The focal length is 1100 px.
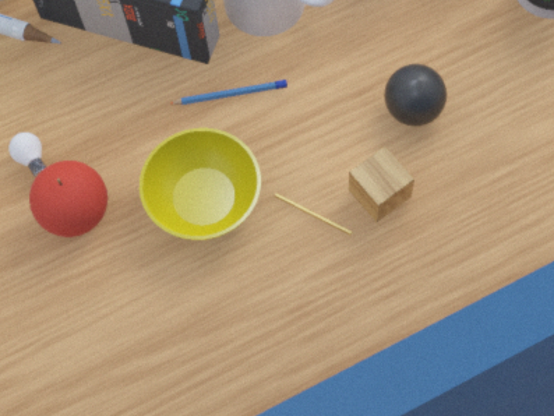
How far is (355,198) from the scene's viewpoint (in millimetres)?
985

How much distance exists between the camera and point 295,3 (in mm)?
1026

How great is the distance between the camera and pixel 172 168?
39.04 inches

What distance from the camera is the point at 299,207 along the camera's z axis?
0.980 metres

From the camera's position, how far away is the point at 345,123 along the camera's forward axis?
3.329 feet

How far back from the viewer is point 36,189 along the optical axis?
3.086 feet
